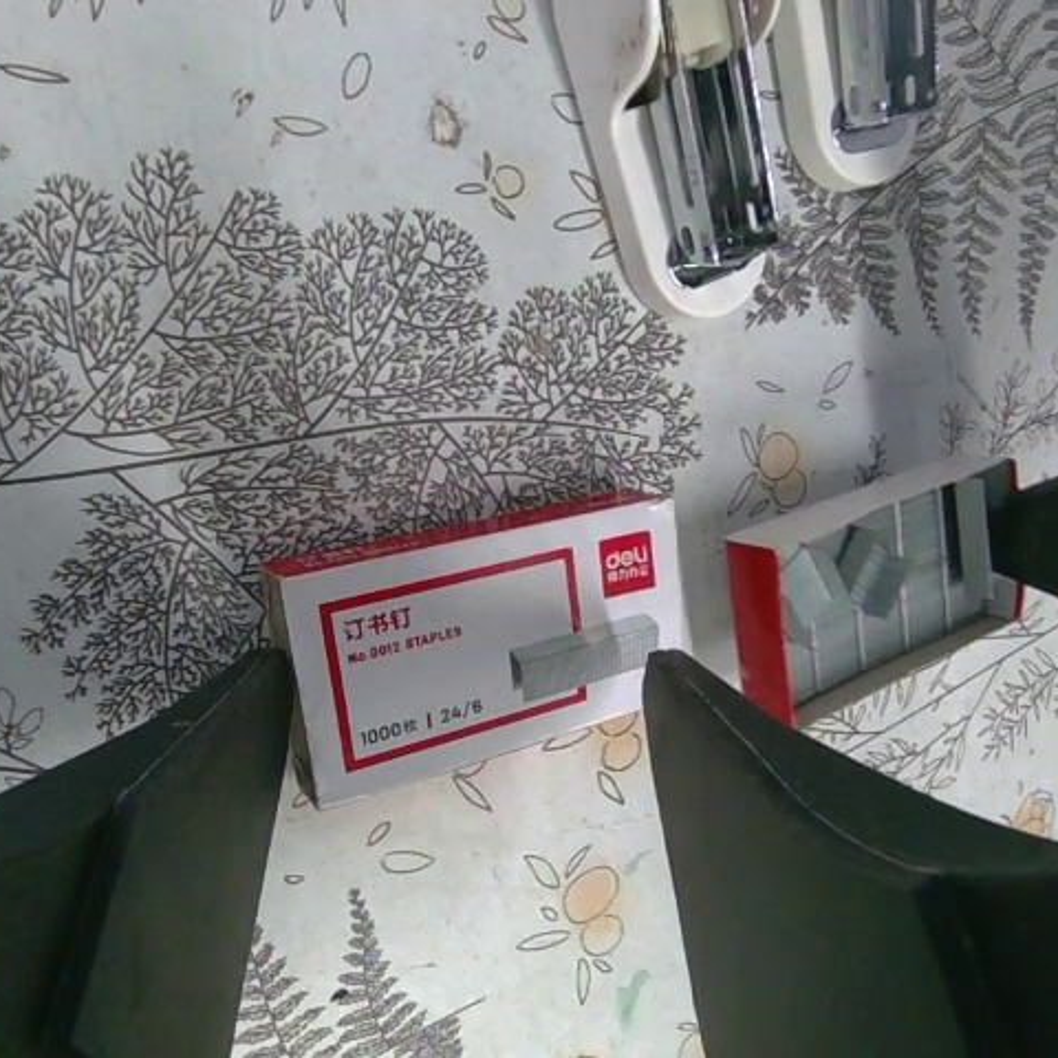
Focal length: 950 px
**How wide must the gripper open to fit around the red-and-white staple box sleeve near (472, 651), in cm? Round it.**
4 centimetres

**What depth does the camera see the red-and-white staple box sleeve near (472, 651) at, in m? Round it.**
0.15 metres

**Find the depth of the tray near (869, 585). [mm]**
184 millimetres

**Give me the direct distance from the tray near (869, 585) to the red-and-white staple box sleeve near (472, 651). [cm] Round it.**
8 centimetres

